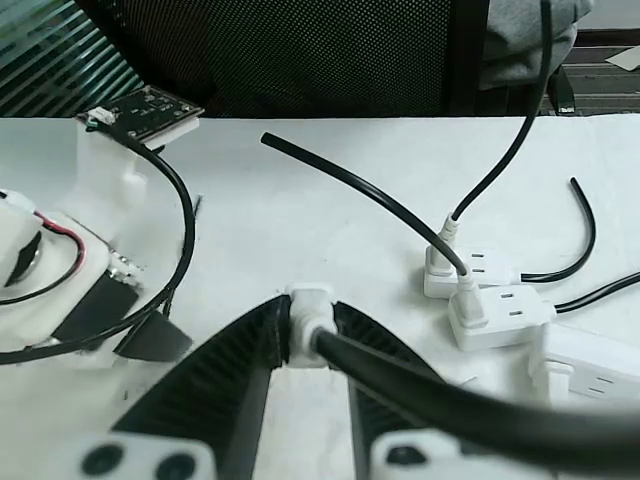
What's the distance from my viewpoint to pixel column 70, row 30? Report lengths in cm. 83.3 centimeters
Please compute the straight-line distance between pixel column 614, row 392 and pixel column 332, row 411. Report lengths in cm. 14.2 centimeters
From where this photo was taken, how far away is pixel column 614, row 392? Report lengths in cm. 22.4 centimeters
what is distance between pixel column 408, row 325 and pixel column 52, row 50
Report lengths in cm. 84.9 centimeters
From the camera, how far is pixel column 94, row 404? Report lengths in cm. 25.9 centimeters
Estimate the distance from the camera to pixel column 88, row 397. Report lengths in cm. 26.3 centimeters
What distance separates pixel column 52, row 50 from the camera? Report lengths in cm. 80.0 centimeters
I want to know how far pixel column 408, row 325 is from the camera. Report lengths in cm. 27.0 centimeters
